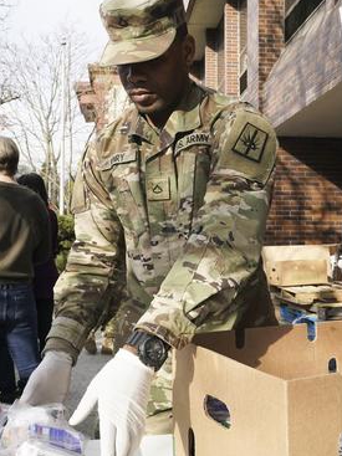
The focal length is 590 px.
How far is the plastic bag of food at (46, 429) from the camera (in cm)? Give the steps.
Opposite edges: (1, 433), (84, 438)
Actual size ≈ 18.3 cm
Size in the image = √((84 − 1)² + (438 − 433)²) = 83 px
Distance from the camera = focal length × actual size ÷ size in the image = 590 × 18.3 ÷ 83 = 130.1 cm
